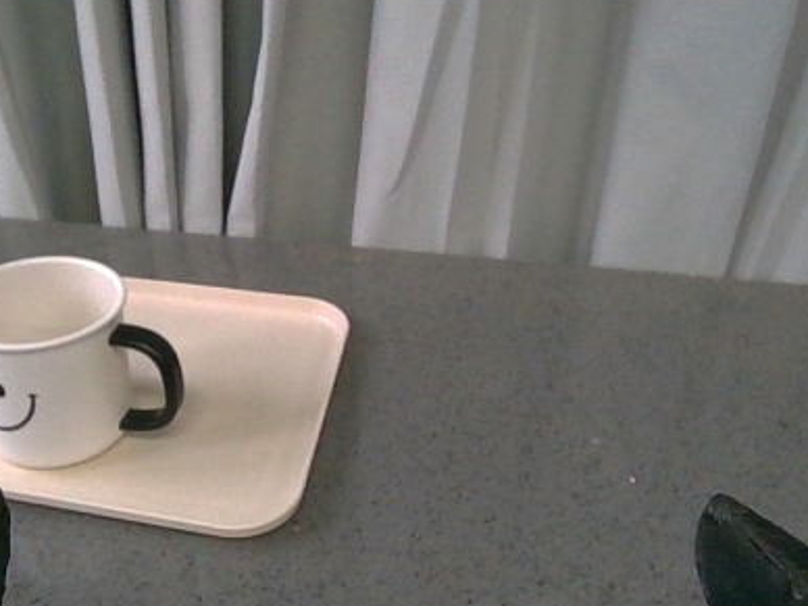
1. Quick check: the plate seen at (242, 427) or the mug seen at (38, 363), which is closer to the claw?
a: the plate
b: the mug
b
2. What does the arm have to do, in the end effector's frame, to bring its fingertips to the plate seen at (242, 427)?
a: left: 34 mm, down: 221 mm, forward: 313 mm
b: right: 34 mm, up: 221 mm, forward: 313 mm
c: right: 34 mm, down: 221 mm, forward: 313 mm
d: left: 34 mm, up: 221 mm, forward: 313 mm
a
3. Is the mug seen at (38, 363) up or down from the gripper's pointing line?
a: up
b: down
b
